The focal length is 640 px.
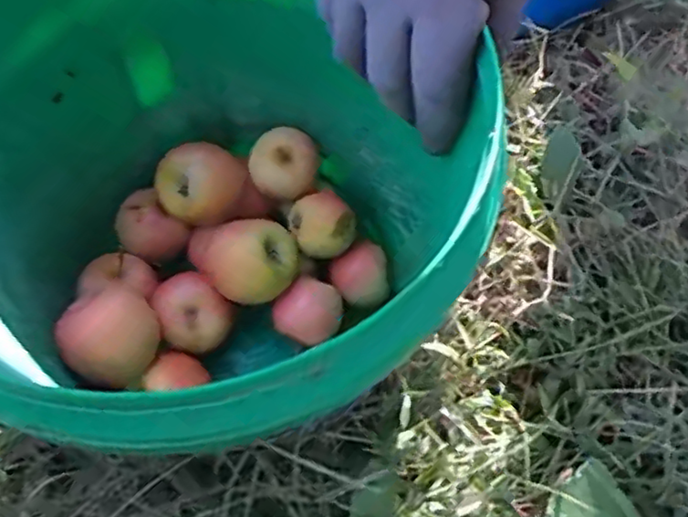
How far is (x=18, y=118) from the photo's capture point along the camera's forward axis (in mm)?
356

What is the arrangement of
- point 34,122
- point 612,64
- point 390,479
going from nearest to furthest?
point 390,479 → point 34,122 → point 612,64

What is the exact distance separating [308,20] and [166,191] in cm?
14.8

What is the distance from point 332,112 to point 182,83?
104mm

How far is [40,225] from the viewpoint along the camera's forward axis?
1.295 ft

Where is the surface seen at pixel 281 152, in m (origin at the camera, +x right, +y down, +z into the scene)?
(-0.042, -0.072, 0.432)

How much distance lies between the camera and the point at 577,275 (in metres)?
0.471

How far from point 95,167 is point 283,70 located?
5.62 inches

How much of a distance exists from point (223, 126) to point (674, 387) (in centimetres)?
36.3

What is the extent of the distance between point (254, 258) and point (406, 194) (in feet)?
0.344

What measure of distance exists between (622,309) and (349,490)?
0.242 meters

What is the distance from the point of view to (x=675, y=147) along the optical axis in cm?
50.8

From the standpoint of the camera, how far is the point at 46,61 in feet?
1.150

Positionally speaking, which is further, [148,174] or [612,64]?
[612,64]

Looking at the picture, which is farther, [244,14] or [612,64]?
[612,64]

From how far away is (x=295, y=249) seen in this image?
0.426 m

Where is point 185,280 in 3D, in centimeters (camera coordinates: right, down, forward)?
(-10.8, 1.5, 43.5)

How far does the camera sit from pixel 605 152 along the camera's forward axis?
504 millimetres

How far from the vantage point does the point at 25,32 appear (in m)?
0.330

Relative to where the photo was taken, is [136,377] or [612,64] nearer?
[136,377]

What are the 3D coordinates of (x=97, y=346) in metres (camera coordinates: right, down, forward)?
(-0.146, 0.052, 0.376)

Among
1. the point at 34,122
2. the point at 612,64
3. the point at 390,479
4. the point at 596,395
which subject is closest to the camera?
the point at 390,479

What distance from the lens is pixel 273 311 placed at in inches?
17.17
